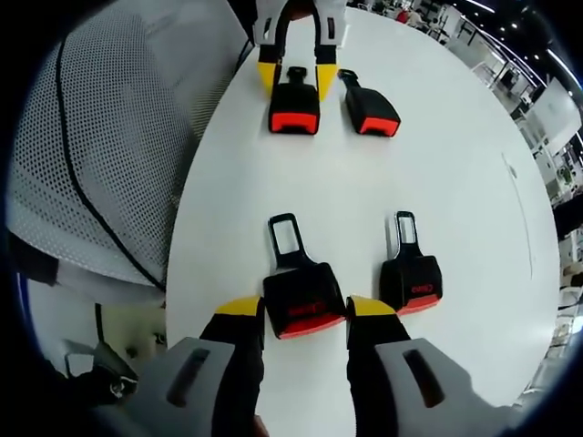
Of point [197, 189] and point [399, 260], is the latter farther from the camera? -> No.
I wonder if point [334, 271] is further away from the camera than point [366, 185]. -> No.
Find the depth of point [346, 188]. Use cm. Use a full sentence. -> The camera sees point [346, 188] at a depth of 17.1 centimetres.
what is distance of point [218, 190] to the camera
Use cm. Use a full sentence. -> Judging by eye, point [218, 190] is 16.1 centimetres from the camera.
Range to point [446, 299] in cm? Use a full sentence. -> The camera sees point [446, 299] at a depth of 14.0 centimetres.
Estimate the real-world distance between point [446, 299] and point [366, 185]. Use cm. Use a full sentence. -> Measured point to point, point [446, 299] and point [366, 185] are 14.8 centimetres apart.
